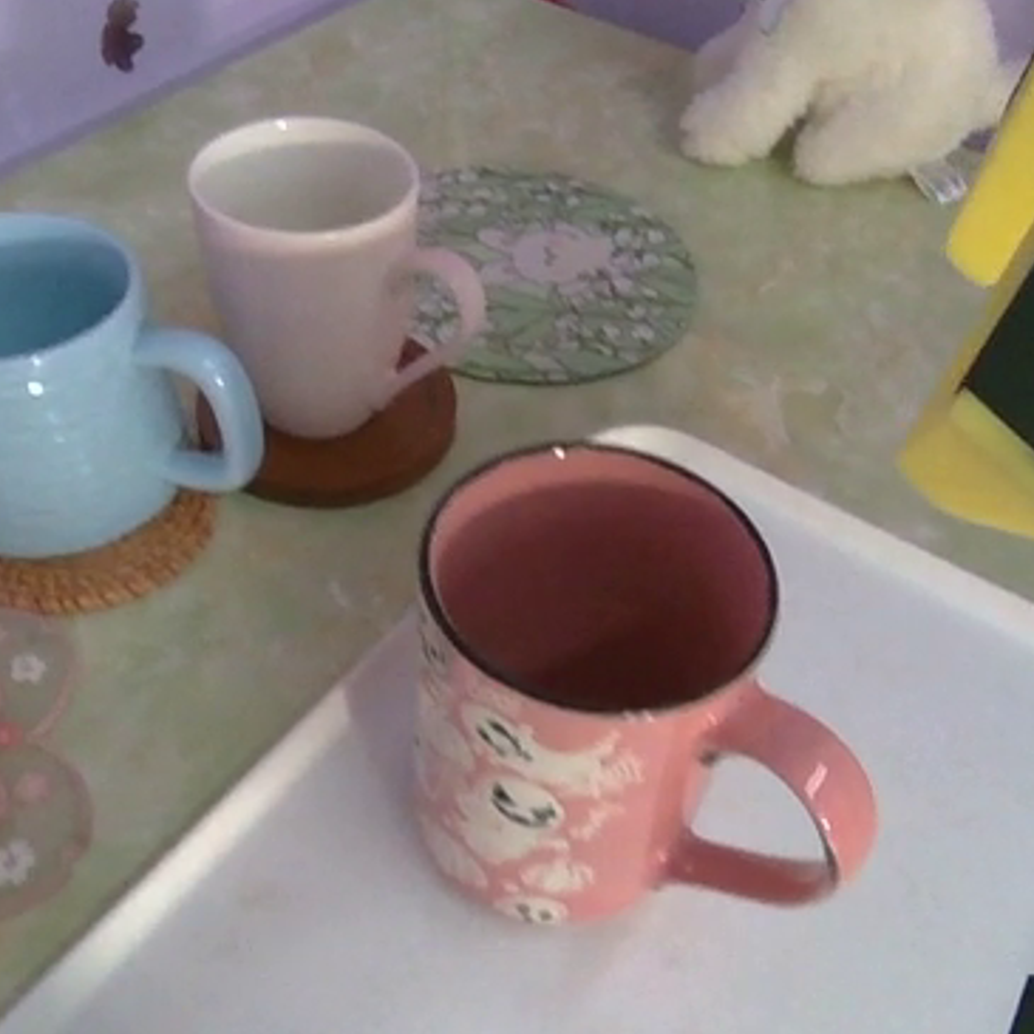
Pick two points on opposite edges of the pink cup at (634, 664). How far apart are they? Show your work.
Real size ≈ 12.2 cm
Edges: (618, 452), (652, 887)
Size in pixels = sqrt((652 - 618)^2 + (887 - 452)^2) = 436 px
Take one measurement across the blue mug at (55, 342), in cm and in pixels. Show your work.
Real size ≈ 12.3 cm
Edges: (14, 213), (117, 537)
Size in pixels = sqrt((117 - 14)^2 + (537 - 213)^2) = 340 px
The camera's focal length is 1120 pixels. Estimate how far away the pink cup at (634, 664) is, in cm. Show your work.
Depth = focal length * real size / size in pixels = 1120 * 12.2 / 436 = 31.3 cm
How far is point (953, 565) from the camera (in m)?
0.44
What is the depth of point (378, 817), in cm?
35.4
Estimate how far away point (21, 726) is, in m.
0.37
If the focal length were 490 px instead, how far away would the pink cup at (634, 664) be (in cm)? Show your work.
Depth = focal length * real size / size in pixels = 490 * 12.2 / 436 = 13.7 cm
